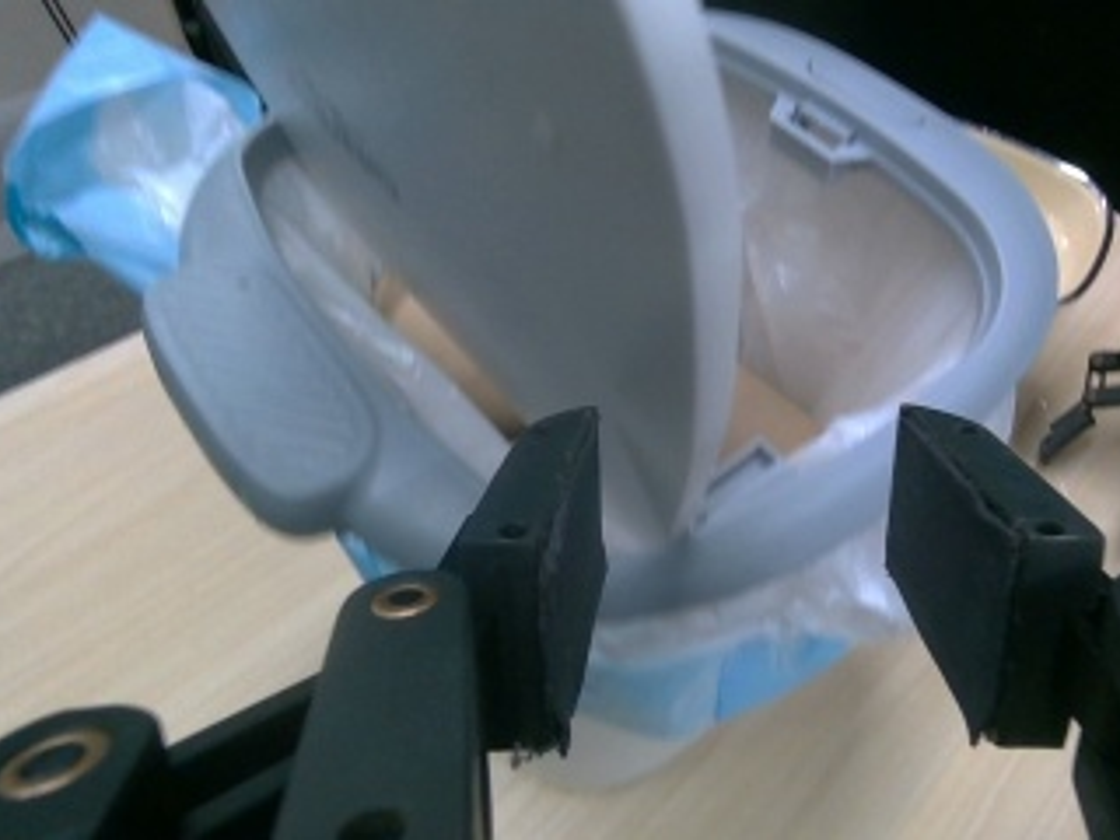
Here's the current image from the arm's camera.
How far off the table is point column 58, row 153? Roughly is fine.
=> 251 millimetres.
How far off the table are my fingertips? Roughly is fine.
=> 279 millimetres.
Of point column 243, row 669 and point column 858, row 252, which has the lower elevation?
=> Point column 243, row 669.
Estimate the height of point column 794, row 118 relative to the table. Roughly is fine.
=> 239 millimetres.
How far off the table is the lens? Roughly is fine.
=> 375 millimetres.
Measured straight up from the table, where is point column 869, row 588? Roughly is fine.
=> 222 millimetres.
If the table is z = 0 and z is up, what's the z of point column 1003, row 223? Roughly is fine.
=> 249 millimetres.
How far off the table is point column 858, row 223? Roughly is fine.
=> 221 millimetres.
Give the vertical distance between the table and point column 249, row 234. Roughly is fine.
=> 251 millimetres.
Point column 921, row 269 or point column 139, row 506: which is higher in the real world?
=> Point column 921, row 269.
